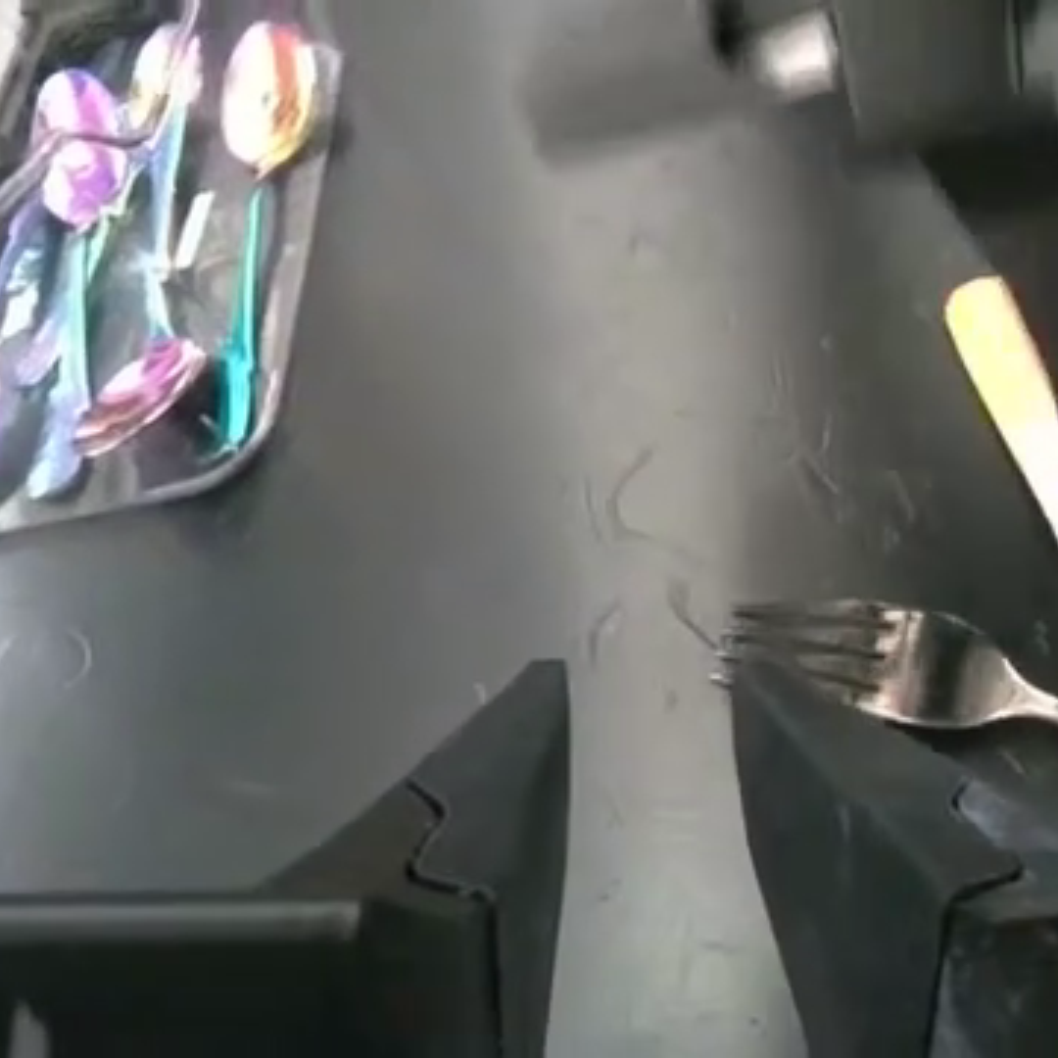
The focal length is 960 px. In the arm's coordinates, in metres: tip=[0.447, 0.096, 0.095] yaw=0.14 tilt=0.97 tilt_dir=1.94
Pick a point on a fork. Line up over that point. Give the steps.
Fork: at (912, 662)
Going straight down, the gripper lands at: (770, 893)
Offset right in the picture: about 0.034 m
Offset up in the picture: about 0.043 m
Picture right, in the arm's axes = (cos(yaw), sin(yaw)) = (cos(0.14), sin(0.14)) = (0.990, 0.140)
Picture up, in the arm's axes = (-sin(yaw), cos(yaw)) = (-0.140, 0.990)
Move = offset right * picture right + offset up * picture up = 0.034 * (0.990, 0.140) + 0.043 * (-0.140, 0.990) = (0.028, 0.047) m
Target = tip + move = (0.447, 0.096) + (0.028, 0.047) = (0.475, 0.143) m
Length of the move = sqrt(0.028^2 + 0.047^2) = 0.055 m
Lined up before the move (within 0.02 m)? 0.055 >= 0.02, so no
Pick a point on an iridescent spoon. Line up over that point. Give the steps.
Iridescent spoon: at (271, 83)
Going straight down, the gripper lands at: (770, 893)
Offset right in the picture: about -0.144 m
Offset up in the picture: about 0.290 m
Picture right, in the arm's axes = (cos(yaw), sin(yaw)) = (cos(0.14), sin(0.14)) = (0.990, 0.140)
Picture up, in the arm's axes = (-sin(yaw), cos(yaw)) = (-0.140, 0.990)
Move = offset right * picture right + offset up * picture up = -0.144 * (0.990, 0.140) + 0.290 * (-0.140, 0.990) = (-0.183, 0.267) m
Target = tip + move = (0.447, 0.096) + (-0.183, 0.267) = (0.264, 0.363) m
Length of the move = sqrt((-0.183)^2 + 0.267^2) = 0.324 m
Lined up before the move (within 0.02 m)? 0.324 >= 0.02, so no
